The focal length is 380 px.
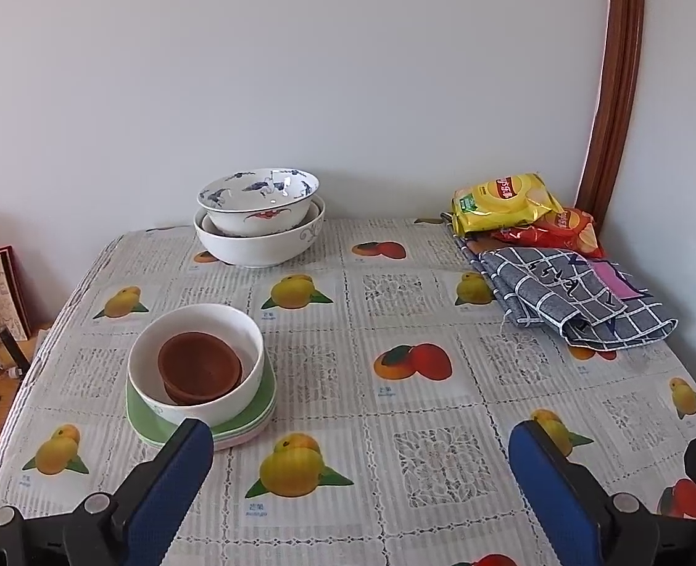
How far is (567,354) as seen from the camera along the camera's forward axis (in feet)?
1.332

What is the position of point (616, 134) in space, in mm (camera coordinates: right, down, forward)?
(554, -330, 608)

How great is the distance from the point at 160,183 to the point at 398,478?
612 millimetres

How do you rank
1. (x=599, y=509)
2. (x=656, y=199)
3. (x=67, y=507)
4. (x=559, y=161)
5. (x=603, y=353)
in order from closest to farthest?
(x=599, y=509) < (x=67, y=507) < (x=603, y=353) < (x=656, y=199) < (x=559, y=161)

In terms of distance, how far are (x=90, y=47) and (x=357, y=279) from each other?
2.065 feet

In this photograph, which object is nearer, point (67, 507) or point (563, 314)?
point (67, 507)

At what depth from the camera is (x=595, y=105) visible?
62.1cm

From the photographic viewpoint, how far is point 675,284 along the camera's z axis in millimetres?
511

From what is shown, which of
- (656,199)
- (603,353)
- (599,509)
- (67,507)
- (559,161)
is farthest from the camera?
(559,161)

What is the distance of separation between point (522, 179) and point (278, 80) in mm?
439

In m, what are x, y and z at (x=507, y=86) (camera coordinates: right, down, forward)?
(0.292, -0.376, 0.600)

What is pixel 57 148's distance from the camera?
53.4cm

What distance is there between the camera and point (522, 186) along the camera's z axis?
0.579 meters

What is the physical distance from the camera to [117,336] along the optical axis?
413 millimetres

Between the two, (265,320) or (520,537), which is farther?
(265,320)

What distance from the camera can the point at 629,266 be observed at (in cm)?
63.9

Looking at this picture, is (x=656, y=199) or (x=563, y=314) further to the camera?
(x=656, y=199)

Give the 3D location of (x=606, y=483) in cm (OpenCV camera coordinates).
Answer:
(24.7, 18.5, 26.2)

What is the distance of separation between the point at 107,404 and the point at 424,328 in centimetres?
37.2

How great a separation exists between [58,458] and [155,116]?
54.4cm

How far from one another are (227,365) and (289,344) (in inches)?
4.34

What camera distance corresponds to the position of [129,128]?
1.814ft

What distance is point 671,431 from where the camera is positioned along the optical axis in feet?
0.982
